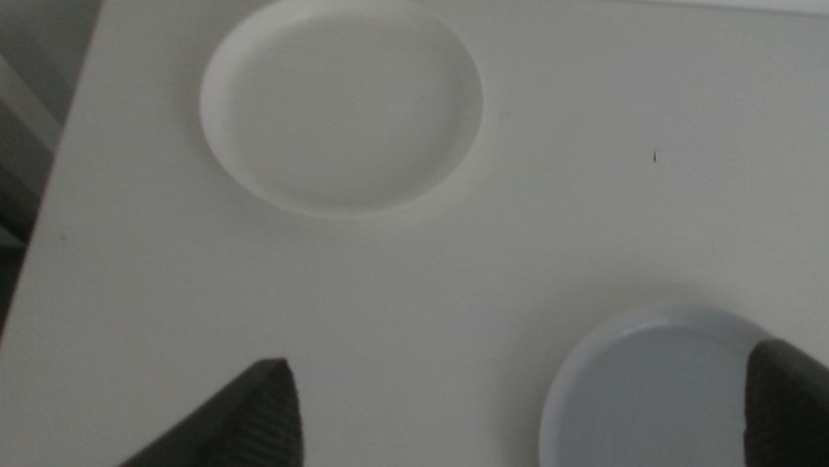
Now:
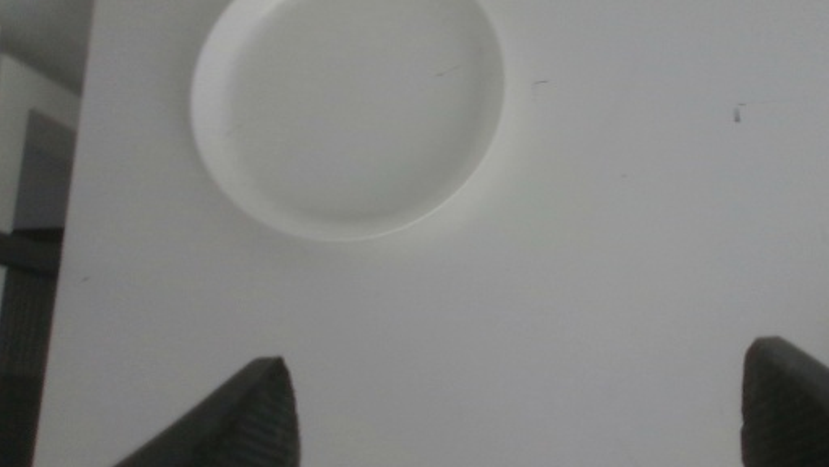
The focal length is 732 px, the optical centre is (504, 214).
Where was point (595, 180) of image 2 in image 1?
[547, 194]
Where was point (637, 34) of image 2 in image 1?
[581, 90]
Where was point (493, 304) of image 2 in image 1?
[462, 283]
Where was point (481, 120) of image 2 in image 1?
[458, 138]
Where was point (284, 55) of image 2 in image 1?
[289, 67]
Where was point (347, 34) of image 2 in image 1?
[346, 58]
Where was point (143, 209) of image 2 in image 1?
[145, 180]
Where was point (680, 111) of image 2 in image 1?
[613, 150]
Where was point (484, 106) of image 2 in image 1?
[461, 127]
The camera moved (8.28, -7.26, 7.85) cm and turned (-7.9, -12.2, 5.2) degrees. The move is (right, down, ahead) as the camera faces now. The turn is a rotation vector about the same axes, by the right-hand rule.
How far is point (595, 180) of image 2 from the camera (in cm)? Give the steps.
Same point in image 1: (547, 194)
Lens distortion: small
Without the rotation = (547, 194) rotated by (7.9, 12.2, -5.2) degrees = (703, 78)
Disparity in x = 703 - 595 = 108 px
Pixels from centre = 703 - 504 = 199 px
Depth = (focal length × move right - pixels from centre × move ahead) / disparity = (732 × 8.28 - 199 × 7.85) / 108 = (6060.96 - 1562.15) / 108 = 4498.81 / 108 = 41.7 cm
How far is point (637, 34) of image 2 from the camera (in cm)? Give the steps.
Same point in image 1: (581, 90)
Lens distortion: small
Without the rotation = (581, 90) rotated by (7.9, 12.2, -5.2) degrees = (733, -40)
Disparity in x = 733 - 637 = 96 px
Pixels from centre = 733 - 504 = 229 px
Depth = (focal length × move right - pixels from centre × move ahead) / disparity = (732 × 8.28 - 229 × 7.85) / 96 = (6060.96 - 1797.65) / 96 = 4263.31 / 96 = 44.4 cm
